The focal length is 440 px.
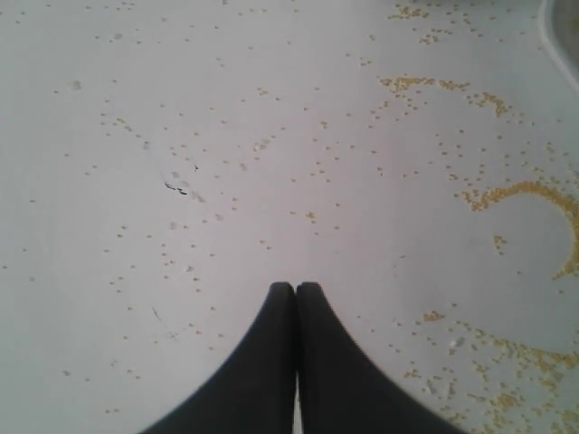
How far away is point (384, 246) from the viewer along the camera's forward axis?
9.31 inches

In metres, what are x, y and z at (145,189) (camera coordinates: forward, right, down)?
(0.254, -0.081, -0.004)

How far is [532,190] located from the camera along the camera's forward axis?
0.23m

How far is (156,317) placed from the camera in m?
0.25

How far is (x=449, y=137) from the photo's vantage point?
0.783 ft

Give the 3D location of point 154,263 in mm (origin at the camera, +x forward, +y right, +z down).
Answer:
(249, -75, 37)

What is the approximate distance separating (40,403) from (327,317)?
9.06 inches

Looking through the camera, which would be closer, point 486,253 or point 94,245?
point 486,253

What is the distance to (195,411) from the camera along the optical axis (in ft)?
0.21

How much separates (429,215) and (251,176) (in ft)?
0.32

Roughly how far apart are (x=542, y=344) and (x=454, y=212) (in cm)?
7.7

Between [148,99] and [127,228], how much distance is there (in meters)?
0.07

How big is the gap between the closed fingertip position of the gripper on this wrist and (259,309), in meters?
0.13

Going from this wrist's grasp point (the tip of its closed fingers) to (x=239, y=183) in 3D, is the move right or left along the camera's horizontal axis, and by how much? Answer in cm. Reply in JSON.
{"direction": "left", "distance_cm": 2.9}

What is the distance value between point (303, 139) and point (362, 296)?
0.297ft

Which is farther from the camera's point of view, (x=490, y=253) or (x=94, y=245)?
(x=94, y=245)

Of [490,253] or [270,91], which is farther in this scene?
[270,91]

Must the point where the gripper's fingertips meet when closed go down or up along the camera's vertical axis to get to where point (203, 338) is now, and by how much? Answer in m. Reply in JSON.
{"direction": "down", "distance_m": 0.045}

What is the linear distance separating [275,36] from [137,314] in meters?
0.17

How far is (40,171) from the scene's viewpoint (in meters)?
0.26

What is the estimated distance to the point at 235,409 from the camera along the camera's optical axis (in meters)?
0.07

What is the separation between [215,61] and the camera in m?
0.26

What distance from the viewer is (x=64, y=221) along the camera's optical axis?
25.7cm

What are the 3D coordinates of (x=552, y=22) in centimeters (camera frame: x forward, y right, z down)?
(23.3, 13.7, -9.1)

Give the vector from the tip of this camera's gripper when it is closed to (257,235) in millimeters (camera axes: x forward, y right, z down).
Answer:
(125, -19, -11)
